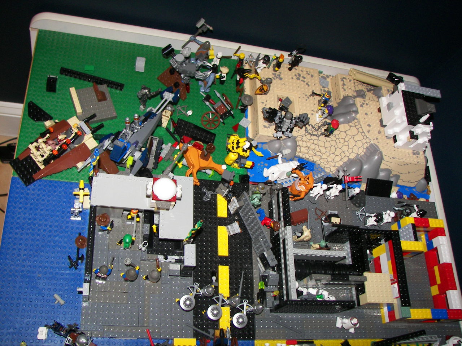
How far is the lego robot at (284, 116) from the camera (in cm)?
82.8
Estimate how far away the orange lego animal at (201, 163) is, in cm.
79.4
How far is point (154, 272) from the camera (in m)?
0.686
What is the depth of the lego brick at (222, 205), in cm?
78.7
